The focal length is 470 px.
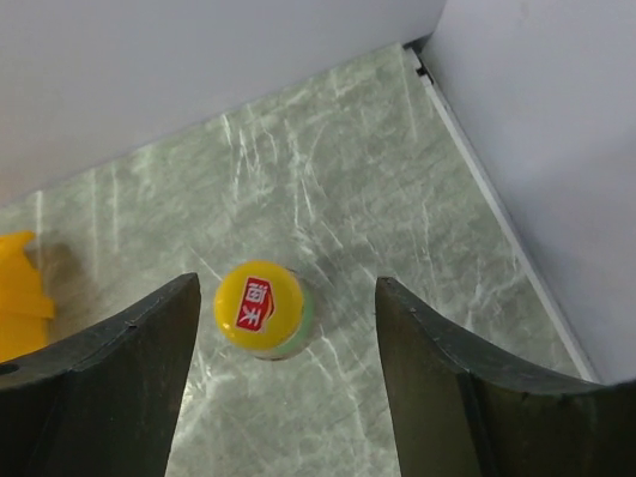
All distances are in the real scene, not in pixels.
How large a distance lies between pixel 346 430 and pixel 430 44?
332 millimetres

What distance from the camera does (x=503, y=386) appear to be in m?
0.062

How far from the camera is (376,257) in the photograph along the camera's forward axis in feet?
1.208

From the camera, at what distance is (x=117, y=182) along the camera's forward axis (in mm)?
373

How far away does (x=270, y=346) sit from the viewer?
0.173 meters

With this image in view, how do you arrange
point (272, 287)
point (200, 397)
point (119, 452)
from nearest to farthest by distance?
point (119, 452) < point (272, 287) < point (200, 397)

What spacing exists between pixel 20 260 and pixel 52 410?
31.0cm

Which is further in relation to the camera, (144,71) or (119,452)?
(144,71)

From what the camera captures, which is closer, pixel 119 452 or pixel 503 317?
pixel 119 452

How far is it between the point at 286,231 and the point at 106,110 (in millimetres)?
157

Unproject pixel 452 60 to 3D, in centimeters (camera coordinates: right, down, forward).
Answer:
(11.4, -15.2, 40.0)

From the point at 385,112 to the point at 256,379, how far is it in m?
0.235

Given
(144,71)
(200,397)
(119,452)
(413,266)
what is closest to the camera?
(119,452)

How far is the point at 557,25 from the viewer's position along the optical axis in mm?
276

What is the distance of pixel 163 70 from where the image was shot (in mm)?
307

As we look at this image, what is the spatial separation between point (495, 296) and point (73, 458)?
0.343m

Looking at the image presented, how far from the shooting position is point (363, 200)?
376 millimetres

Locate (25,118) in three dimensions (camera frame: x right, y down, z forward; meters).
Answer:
(-0.189, -0.078, 0.294)

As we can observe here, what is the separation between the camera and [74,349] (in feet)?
0.279

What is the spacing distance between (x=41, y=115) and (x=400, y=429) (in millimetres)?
302

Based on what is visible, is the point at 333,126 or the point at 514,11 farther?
the point at 333,126

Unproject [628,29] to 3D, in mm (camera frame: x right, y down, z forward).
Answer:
(155, -104, 236)

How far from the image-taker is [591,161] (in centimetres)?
29.9
